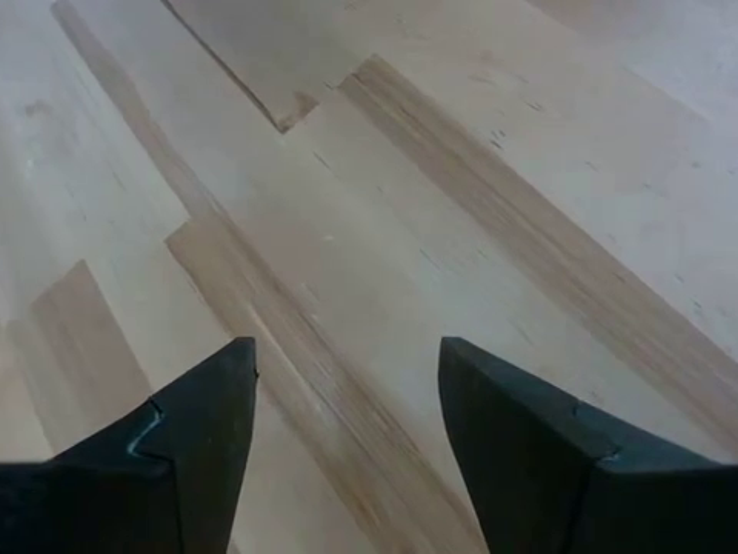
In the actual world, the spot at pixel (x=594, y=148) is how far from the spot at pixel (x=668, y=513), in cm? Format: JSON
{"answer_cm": 11.5}
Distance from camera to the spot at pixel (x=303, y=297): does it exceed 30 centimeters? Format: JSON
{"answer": false}
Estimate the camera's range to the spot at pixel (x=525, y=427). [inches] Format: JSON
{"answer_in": 2.9}
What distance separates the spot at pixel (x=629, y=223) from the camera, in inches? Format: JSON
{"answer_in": 5.4}
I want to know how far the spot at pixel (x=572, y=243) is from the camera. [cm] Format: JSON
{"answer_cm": 13.8}
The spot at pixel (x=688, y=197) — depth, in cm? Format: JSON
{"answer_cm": 13.4}
